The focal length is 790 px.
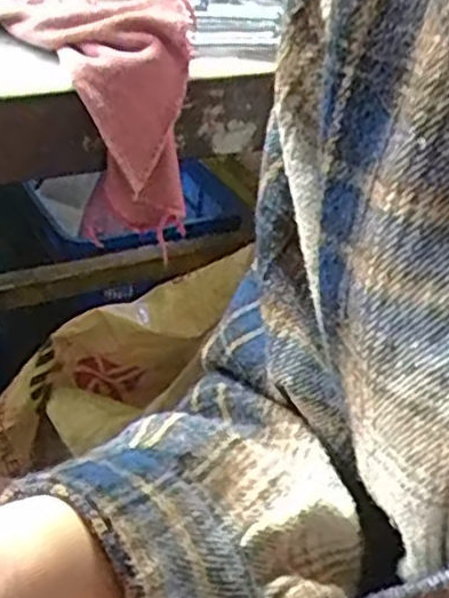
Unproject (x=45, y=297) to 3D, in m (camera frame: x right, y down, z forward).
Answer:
(-0.270, -0.002, 1.191)

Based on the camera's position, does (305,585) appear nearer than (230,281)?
Yes

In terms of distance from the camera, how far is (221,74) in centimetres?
47.0

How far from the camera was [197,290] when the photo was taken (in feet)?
3.049

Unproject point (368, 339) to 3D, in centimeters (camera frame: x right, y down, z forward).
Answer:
(4.4, 1.2, 24.3)

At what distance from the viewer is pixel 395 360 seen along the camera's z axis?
0.236 m

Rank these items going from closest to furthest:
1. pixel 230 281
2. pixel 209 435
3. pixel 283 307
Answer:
pixel 209 435, pixel 283 307, pixel 230 281

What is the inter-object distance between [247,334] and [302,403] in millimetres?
60

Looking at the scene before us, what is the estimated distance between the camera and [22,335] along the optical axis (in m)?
1.240

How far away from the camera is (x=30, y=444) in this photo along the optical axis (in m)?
0.986

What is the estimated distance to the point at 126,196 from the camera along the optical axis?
0.453m

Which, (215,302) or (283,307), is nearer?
(283,307)

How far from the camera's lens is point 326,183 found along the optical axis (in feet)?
0.849

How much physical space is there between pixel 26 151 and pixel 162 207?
0.082 m

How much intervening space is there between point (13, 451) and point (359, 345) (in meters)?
0.818

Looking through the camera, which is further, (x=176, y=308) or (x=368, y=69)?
(x=176, y=308)

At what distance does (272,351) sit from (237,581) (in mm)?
94

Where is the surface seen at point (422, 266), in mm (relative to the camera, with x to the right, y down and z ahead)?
(57, -9, 227)

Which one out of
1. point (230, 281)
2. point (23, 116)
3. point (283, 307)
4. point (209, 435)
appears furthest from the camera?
point (230, 281)

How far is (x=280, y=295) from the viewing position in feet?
1.026

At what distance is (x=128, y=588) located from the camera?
0.214 meters

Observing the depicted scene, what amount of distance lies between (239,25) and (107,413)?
1.890 feet
